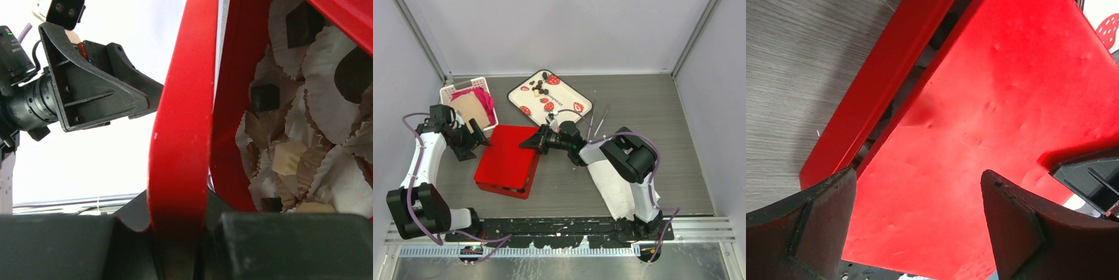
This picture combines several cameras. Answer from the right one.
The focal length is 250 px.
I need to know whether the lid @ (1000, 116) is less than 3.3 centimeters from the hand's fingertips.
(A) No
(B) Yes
(A)
